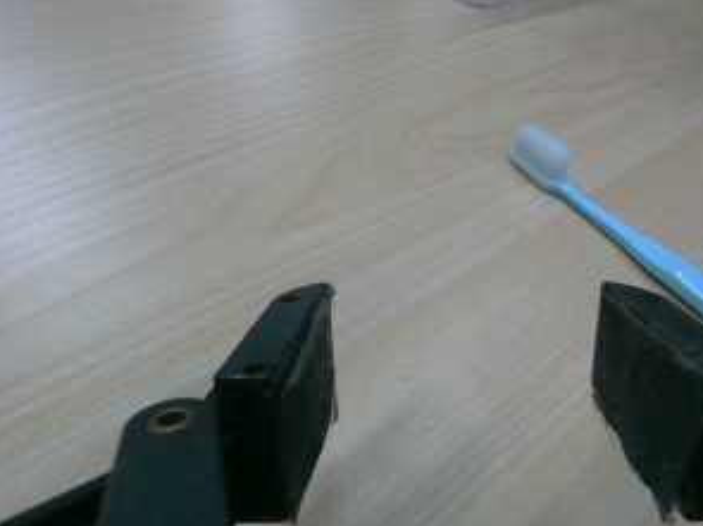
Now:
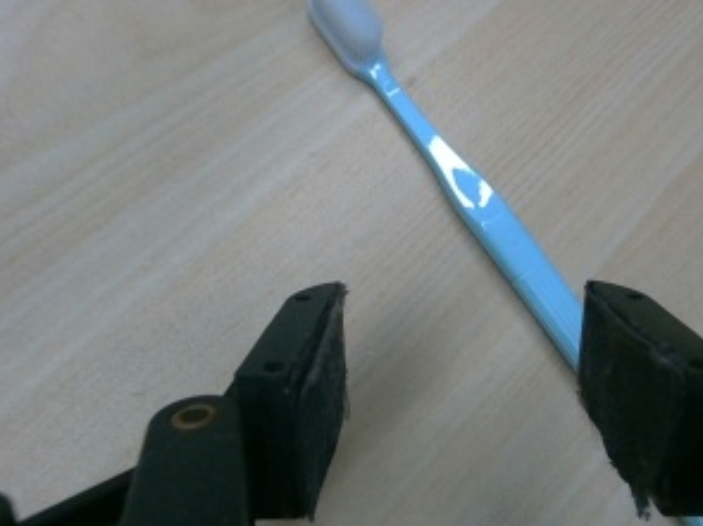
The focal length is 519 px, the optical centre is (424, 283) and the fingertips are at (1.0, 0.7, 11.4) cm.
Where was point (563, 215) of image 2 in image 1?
out of view
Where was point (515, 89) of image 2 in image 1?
[669, 205]
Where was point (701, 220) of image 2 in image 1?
out of view
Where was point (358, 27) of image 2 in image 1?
[558, 153]
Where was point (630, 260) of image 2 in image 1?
out of view
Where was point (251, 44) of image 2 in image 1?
[471, 171]
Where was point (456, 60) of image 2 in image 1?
[622, 187]
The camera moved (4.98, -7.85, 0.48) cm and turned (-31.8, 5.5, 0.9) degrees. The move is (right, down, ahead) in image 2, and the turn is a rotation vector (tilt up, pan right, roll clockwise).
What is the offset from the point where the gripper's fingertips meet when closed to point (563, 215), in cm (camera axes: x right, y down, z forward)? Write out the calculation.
In image 1: out of view, so can't triangulate
Depth ≈ 15.6 cm
Right of the camera = (x - centre x) * depth / focal length = (563 - 424) * 15.6 / 519 = 4.2 cm
Down from the camera = (y - centre y) * depth / focal length = (215 - 283) * 15.6 / 519 = -2.0 cm
From the fingertips = (right, down, depth) - fingertips = (4.2, -2.0, 15.6) - (1.0, 0.7, 11.4) = (3.2, -2.7, 4.2) cm
Between the fingers? no
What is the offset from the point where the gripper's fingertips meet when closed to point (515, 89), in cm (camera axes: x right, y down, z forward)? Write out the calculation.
In image 1: (669, 205)
Lens distortion: small
Without the rotation = (669, 205) rotated by (31.8, -5.5, -0.9) degrees = (666, -149)
Parallax in y = -149 - 89 = -238 px
Pixels from centre = -149 - 283 = -432 px
Depth = (focal length * move down - pixels from centre * move ahead) / parallax = (519 * (-7.85) - (-432) * 0.48) / (-238) = (-4074.15 - (-207.36)) / (-238) = -3866.79 / (-238) = 16.2 cm
Right of the camera = (x - centre x) * depth / focal length = (515 - 424) * 16.2 / 519 = 2.8 cm
Down from the camera = (y - centre y) * depth / focal length = (89 - 283) * 16.2 / 519 = -6.1 cm
From the fingertips = (right, down, depth) - fingertips = (2.8, -6.1, 16.2) - (1.0, 0.7, 11.4) = (1.8, -6.8, 4.8) cm
Between the fingers? no
